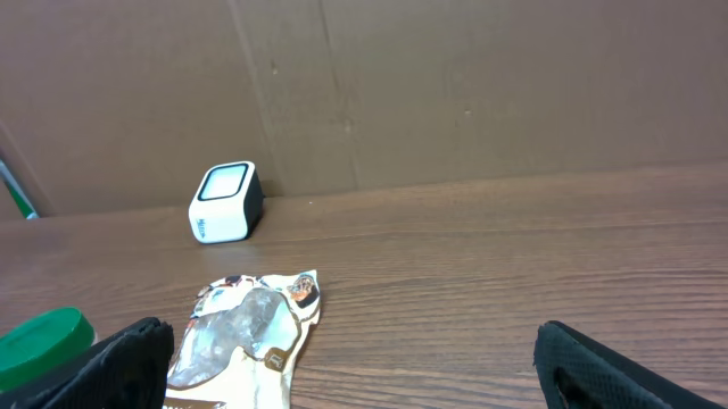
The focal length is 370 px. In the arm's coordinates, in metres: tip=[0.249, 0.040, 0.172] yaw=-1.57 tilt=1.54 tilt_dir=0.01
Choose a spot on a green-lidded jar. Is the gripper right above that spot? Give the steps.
Green-lidded jar: at (51, 336)
Going straight down, the gripper lands: below the image
Gap right in the image ≈ -0.268 m
Gap up in the image ≈ 0.141 m
Image right, in the arm's axes = (cos(yaw), sin(yaw)) = (cos(-1.57), sin(-1.57)) = (0.001, -1.000)
Image up, in the arm's axes = (-sin(yaw), cos(yaw)) = (1.000, 0.001)
Move = gap right * image right + gap up * image up = -0.268 * (0.001, -1.000) + 0.141 * (1.000, 0.001) = (0.141, 0.268) m
New position = tip + move = (0.249, 0.040) + (0.141, 0.268) = (0.390, 0.308) m
Distance to move = sqrt(0.141^2 + 0.268^2) = 0.303 m
Lined up (within 0.02 m)? 0.303 >= 0.02, so no
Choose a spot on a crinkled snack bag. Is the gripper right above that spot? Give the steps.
Crinkled snack bag: at (254, 317)
Going straight down, the gripper lands: below the image
Gap right in the image ≈ -0.133 m
Gap up in the image ≈ 0.196 m
Image right, in the arm's axes = (cos(yaw), sin(yaw)) = (cos(-1.57), sin(-1.57)) = (0.001, -1.000)
Image up, in the arm's axes = (-sin(yaw), cos(yaw)) = (1.000, 0.001)
Move = gap right * image right + gap up * image up = -0.133 * (0.001, -1.000) + 0.196 * (1.000, 0.001) = (0.196, 0.133) m
New position = tip + move = (0.249, 0.040) + (0.196, 0.133) = (0.445, 0.173) m
Distance to move = sqrt(0.196^2 + 0.133^2) = 0.237 m
Lined up (within 0.02 m)? 0.237 >= 0.02, so no
